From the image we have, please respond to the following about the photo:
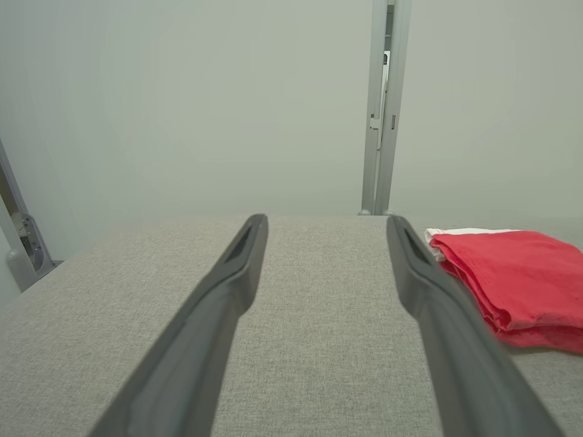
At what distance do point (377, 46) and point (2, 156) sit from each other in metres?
1.051

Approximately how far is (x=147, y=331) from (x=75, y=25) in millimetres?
769

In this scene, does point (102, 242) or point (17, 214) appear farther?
point (17, 214)

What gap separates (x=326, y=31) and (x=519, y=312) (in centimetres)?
66.8

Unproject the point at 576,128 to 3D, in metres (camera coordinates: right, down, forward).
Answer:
(0.745, -0.236, 0.689)

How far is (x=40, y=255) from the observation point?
98.2 cm

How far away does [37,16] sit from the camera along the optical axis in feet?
2.228

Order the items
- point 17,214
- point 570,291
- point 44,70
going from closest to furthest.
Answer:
point 570,291, point 44,70, point 17,214

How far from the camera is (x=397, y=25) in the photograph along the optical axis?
631mm

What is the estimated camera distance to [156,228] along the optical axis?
0.511 metres

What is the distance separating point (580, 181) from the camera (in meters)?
0.750

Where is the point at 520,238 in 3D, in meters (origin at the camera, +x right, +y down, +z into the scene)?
(0.272, 0.025, 0.329)

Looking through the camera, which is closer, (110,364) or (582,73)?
(110,364)

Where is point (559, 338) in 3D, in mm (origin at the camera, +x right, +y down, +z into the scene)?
(230, 104, 232)

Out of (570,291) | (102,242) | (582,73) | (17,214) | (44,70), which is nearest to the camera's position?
(570,291)

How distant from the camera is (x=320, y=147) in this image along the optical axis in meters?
0.771

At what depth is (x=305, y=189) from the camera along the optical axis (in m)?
0.827

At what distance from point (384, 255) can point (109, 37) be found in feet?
2.581

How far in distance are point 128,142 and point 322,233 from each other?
2.084ft

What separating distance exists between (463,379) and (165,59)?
2.743ft

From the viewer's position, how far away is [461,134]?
72.2cm

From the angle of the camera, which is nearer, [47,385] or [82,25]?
[47,385]

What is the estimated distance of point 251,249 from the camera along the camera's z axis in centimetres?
8.9
